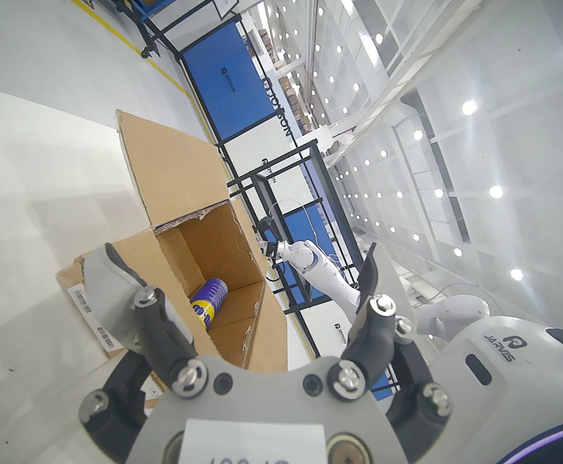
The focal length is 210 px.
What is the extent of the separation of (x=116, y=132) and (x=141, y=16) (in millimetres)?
3114

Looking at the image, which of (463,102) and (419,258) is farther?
(419,258)

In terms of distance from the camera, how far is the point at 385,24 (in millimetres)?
3444

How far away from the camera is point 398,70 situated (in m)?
3.552

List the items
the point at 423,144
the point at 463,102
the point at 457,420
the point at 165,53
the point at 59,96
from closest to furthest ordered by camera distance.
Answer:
the point at 457,420 < the point at 59,96 < the point at 165,53 < the point at 463,102 < the point at 423,144

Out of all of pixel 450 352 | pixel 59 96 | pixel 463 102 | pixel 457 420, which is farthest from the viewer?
pixel 463 102

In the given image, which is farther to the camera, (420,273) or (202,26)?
(420,273)

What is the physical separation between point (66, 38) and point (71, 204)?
1860 millimetres

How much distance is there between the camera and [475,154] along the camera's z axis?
11.612 feet

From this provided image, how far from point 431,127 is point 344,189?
2.738 meters

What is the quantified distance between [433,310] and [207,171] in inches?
27.48

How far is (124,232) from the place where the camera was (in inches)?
14.85

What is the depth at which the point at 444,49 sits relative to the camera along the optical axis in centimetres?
311.7

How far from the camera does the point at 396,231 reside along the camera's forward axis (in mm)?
6100

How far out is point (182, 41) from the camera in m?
2.967

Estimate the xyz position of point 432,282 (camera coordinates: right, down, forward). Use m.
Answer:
(4.178, 1.186, 5.213)

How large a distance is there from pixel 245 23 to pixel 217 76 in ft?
3.071

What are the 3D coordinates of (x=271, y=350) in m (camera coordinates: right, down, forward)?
(0.005, 0.211, 0.383)

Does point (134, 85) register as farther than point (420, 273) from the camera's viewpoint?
No

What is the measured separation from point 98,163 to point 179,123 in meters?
2.487

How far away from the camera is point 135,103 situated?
5.714ft

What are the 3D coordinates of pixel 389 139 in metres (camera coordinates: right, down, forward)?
(2.874, -2.302, 4.906)

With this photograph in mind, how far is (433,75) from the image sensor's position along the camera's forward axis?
357.2 centimetres
